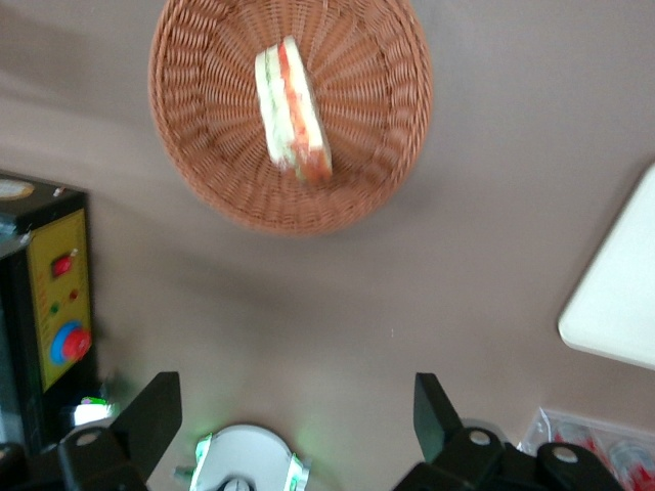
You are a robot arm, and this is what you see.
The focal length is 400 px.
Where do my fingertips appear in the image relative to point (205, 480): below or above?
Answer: above
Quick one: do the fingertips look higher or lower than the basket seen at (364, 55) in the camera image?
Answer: lower
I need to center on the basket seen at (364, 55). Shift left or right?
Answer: right
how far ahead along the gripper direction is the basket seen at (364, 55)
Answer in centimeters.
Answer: 30.0
